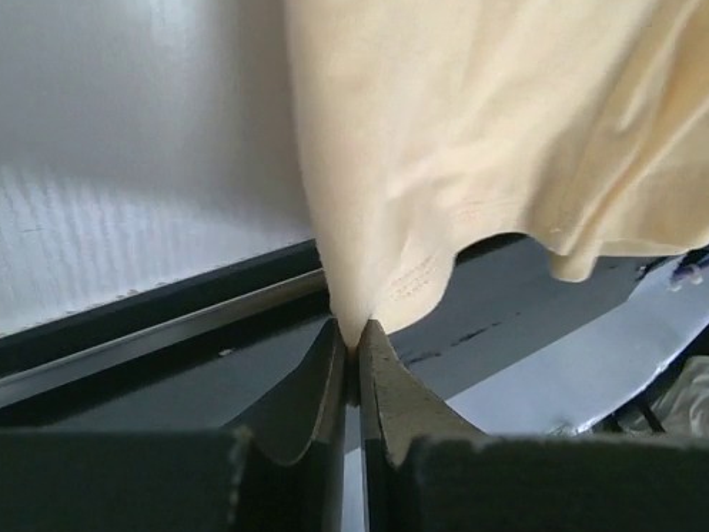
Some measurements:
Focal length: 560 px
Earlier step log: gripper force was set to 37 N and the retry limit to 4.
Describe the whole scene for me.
Dark gripper jaws at the bottom of the view are pinching the end of a cream fabric item, which hangs in folds toward the upper right. Behind it are a pale grey-white surface, a dark edge with a metallic strip, and a dark grey band. Some clear plastic-looking material and a bit of purple show at the right edge.

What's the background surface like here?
It's a pale grey-white surface bordered by a dark edge with a metallic strip.

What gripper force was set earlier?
37 N

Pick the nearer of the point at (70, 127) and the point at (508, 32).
point at (70, 127)

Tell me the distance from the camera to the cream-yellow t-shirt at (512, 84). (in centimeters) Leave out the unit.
16.1

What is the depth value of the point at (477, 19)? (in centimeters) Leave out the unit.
13.8

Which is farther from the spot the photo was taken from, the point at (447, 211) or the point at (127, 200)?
point at (447, 211)

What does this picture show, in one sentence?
A dark two-jaw gripper is holding a piece of cream fabric by its edge, in front of pale and dark grey surfaces.

